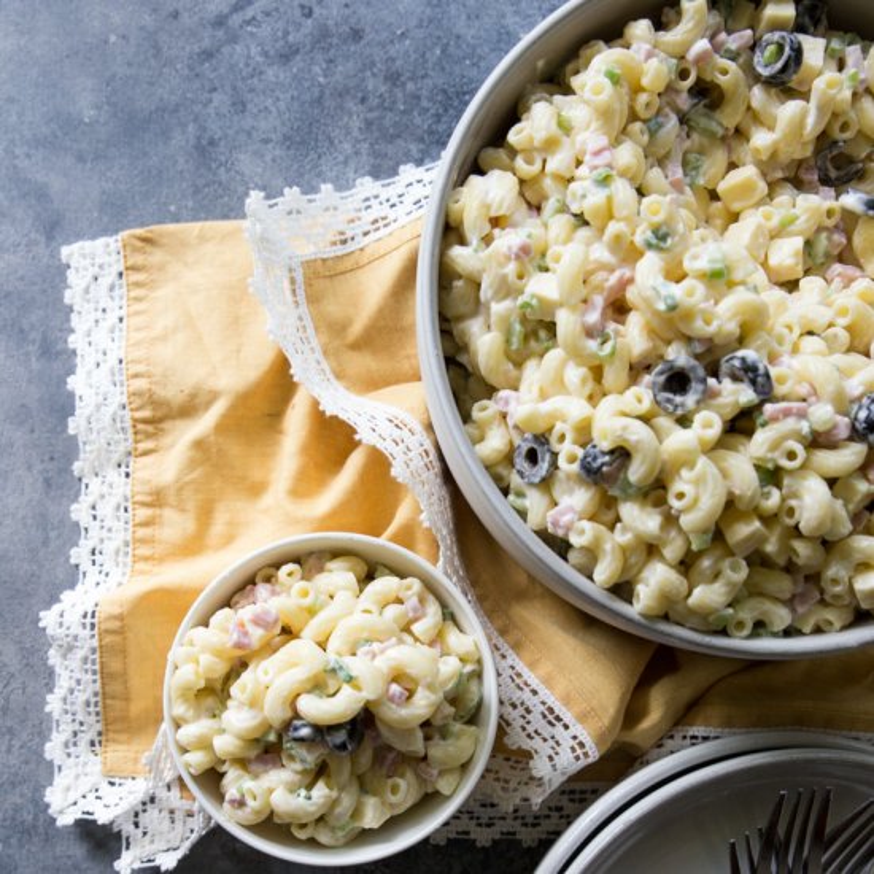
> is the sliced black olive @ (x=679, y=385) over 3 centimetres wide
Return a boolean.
False
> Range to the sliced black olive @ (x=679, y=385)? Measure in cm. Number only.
58.7
